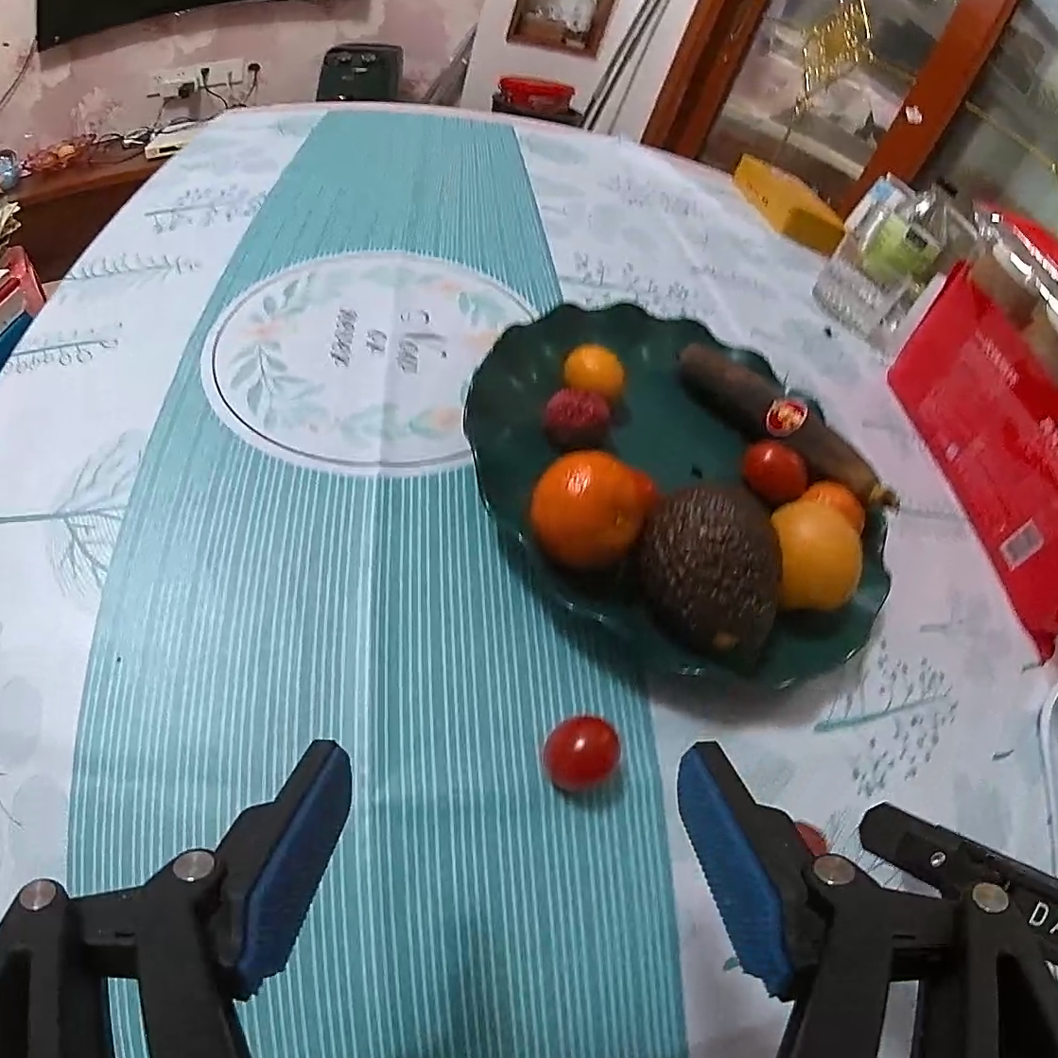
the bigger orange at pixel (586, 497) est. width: 43 mm
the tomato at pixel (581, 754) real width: 27 mm
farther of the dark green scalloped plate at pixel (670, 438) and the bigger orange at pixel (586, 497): the dark green scalloped plate
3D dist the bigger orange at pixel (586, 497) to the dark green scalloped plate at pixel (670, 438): 121 mm
